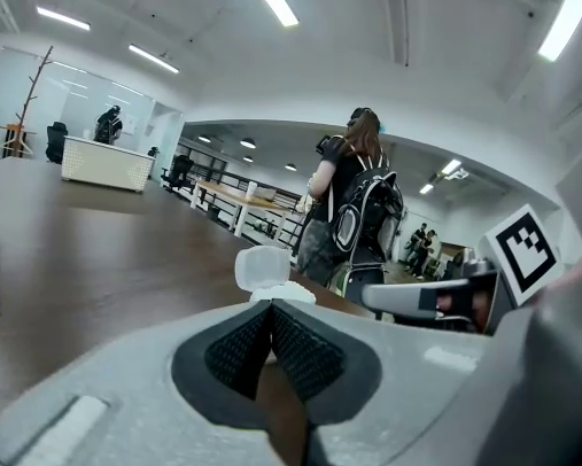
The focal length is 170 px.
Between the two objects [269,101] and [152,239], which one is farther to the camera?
[269,101]

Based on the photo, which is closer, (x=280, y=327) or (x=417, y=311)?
(x=280, y=327)

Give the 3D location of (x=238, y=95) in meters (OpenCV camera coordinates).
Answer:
(-1.082, -2.924, 2.924)

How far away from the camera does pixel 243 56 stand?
2.536 meters

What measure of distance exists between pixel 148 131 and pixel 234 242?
556.3 centimetres

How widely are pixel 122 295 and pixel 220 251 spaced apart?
23.5 centimetres

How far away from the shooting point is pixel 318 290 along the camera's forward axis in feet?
1.223

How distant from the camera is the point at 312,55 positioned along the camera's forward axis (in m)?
2.110

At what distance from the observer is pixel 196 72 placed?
3124 mm

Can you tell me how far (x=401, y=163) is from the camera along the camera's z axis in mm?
3806

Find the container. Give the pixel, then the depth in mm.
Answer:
[282,292], 174 mm

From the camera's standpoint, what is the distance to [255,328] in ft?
0.288

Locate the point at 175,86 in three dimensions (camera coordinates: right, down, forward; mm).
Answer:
(-2944, -3757, 2961)

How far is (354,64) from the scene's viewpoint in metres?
1.905

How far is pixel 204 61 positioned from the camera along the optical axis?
2.729 meters

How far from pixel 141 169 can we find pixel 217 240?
458mm

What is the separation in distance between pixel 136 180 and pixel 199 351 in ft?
2.450

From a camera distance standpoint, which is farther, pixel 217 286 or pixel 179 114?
pixel 179 114
